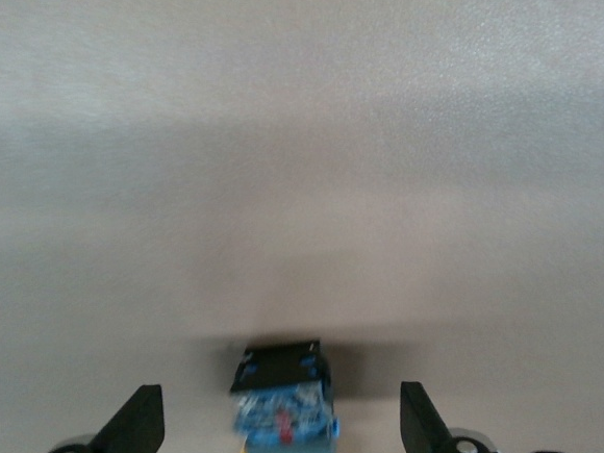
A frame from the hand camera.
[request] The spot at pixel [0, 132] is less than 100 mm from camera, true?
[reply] No.
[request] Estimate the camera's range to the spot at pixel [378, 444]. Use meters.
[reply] Around 0.175 m.
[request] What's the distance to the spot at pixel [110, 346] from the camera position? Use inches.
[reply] Looks like 6.5 in.
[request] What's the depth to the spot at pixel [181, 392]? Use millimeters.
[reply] I'd estimate 171 mm.
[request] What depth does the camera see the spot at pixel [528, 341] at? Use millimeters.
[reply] I'd say 158 mm.
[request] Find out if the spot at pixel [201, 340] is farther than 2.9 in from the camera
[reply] Yes.
